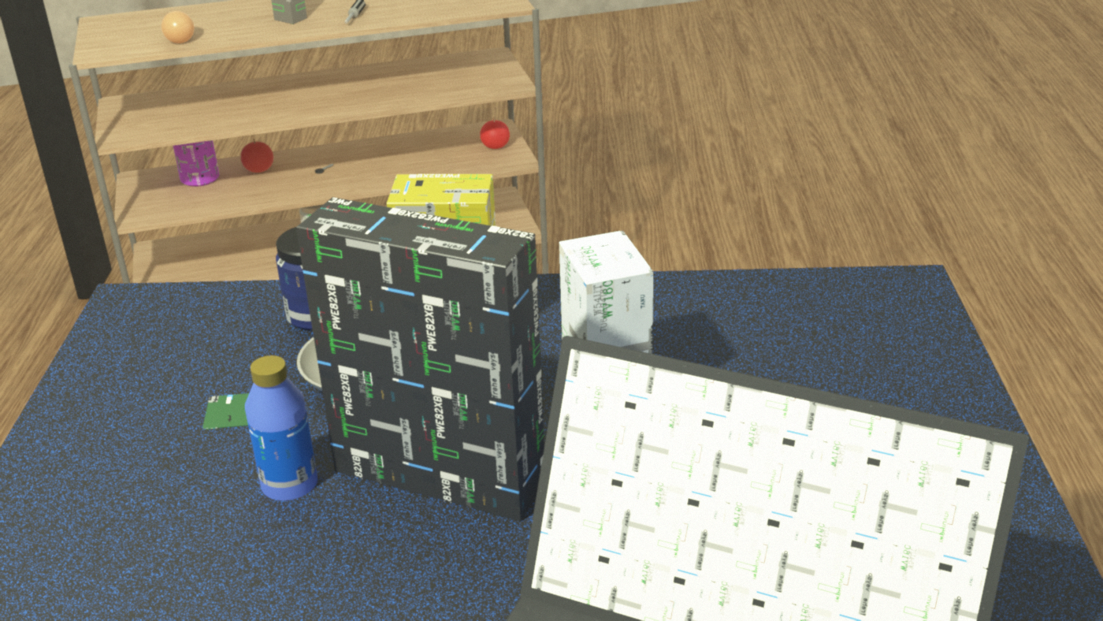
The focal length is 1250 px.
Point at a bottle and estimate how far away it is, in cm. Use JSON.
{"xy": [280, 432], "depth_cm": 110.1}
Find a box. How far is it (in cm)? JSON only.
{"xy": [428, 352], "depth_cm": 104.7}
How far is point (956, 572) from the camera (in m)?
0.889
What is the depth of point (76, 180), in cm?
303.0
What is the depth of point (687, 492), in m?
0.960
